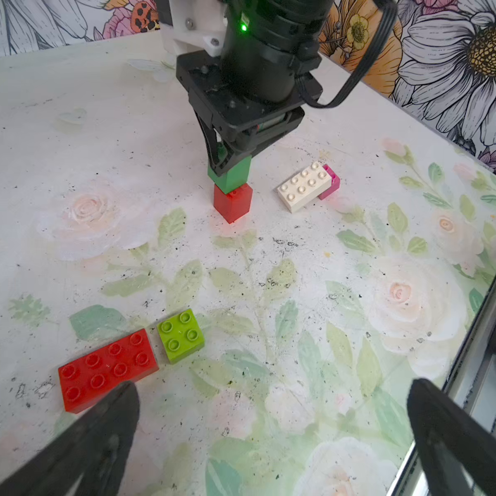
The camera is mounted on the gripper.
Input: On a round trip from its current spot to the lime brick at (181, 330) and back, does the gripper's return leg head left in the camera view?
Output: no
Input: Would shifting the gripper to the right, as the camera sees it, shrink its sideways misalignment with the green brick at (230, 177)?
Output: no
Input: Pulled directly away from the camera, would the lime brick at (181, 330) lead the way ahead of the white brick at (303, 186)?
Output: no
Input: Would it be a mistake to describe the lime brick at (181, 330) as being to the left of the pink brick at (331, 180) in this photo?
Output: no
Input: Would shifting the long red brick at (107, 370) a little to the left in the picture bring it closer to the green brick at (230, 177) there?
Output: no
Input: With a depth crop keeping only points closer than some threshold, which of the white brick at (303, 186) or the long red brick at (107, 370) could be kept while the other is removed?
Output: the long red brick
